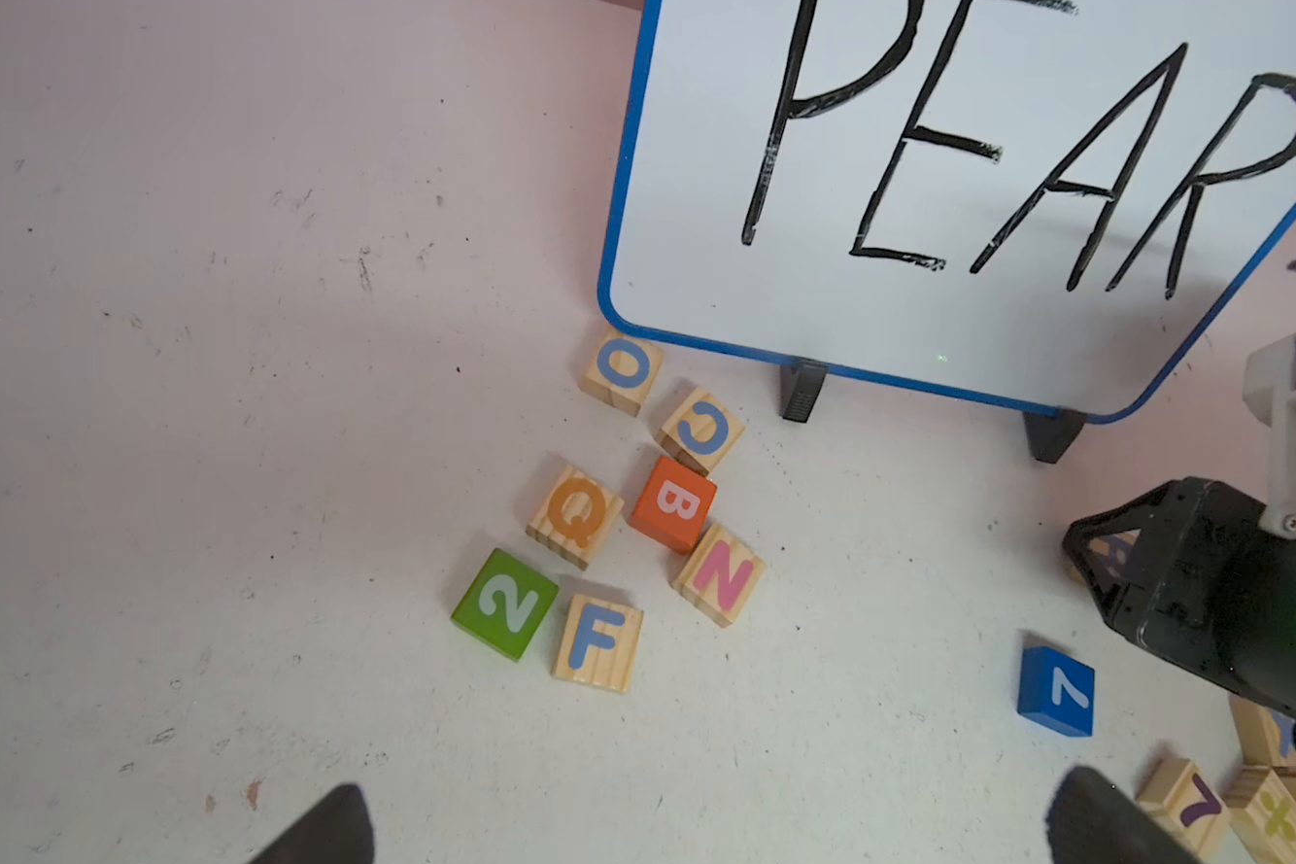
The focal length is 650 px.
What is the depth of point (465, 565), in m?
0.27
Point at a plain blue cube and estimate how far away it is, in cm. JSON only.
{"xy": [1054, 679], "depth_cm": 30.4}
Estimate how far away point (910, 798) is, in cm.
28.0
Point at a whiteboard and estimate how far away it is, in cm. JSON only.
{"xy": [892, 44], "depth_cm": 23.9}
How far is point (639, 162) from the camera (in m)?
0.26
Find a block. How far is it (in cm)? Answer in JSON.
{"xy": [503, 606], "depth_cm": 24.9}
